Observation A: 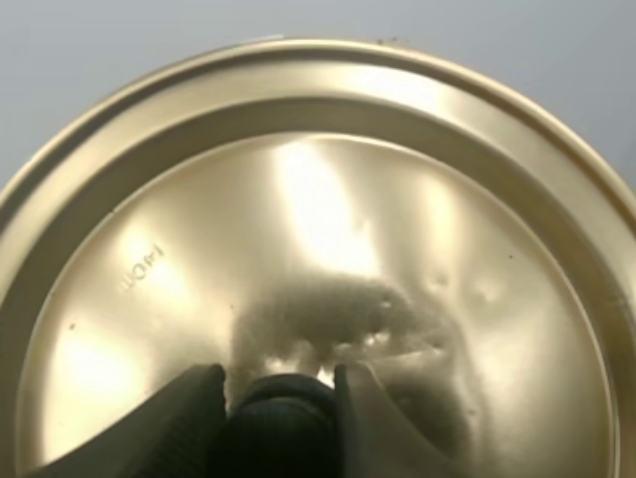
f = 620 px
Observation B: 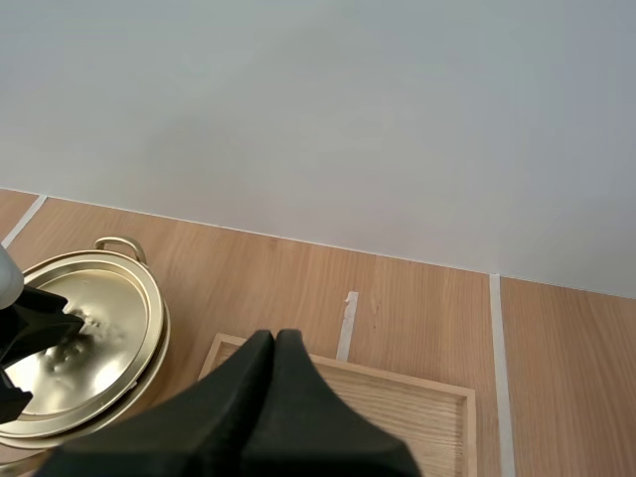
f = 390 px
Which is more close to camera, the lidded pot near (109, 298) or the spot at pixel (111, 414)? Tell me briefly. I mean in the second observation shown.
the spot at pixel (111, 414)

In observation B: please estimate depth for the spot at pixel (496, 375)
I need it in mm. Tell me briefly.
Looks like 392 millimeters.

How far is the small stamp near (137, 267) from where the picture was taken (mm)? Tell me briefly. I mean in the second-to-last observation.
About 147 millimeters from the camera.

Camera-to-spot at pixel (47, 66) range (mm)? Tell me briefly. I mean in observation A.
365 millimeters, roughly.

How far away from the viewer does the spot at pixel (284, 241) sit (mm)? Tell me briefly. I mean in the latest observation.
Its depth is about 494 millimeters.

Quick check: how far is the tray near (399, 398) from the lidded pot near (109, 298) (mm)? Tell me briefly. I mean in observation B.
Approximately 293 millimeters.

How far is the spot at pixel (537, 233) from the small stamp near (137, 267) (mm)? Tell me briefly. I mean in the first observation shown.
92 millimeters

